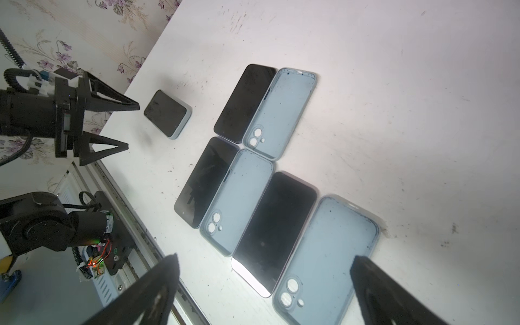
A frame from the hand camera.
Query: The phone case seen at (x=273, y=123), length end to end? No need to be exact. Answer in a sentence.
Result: The overall length of the phone case seen at (x=273, y=123) works out to 15 centimetres.
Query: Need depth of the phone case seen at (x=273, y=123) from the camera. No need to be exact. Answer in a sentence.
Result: The distance between the camera and the phone case seen at (x=273, y=123) comes out to 31 centimetres.
